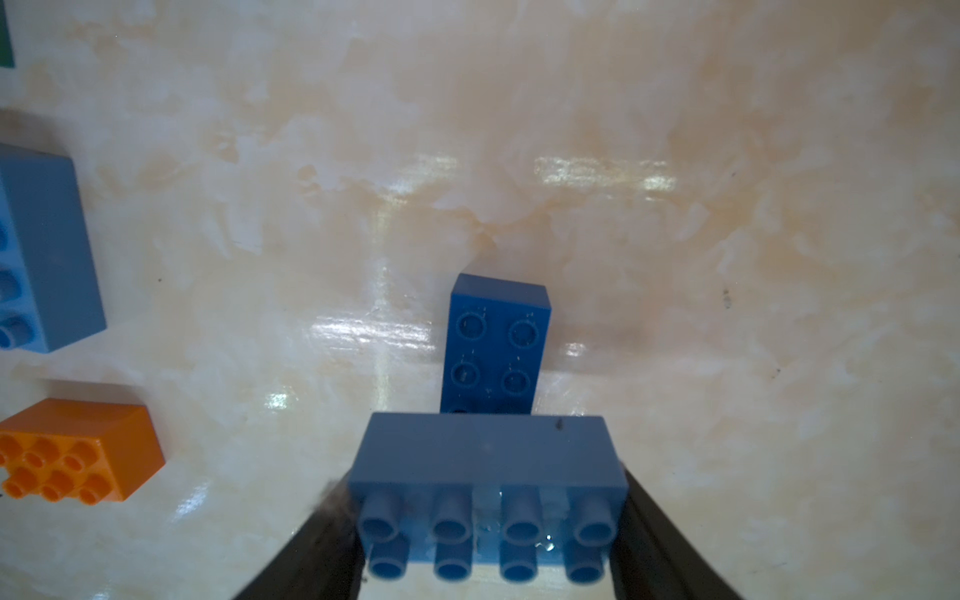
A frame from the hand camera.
How far does the dark blue brick seen at x=511, y=486 sit from the gripper fingertips (cm)? Round it. ~3cm
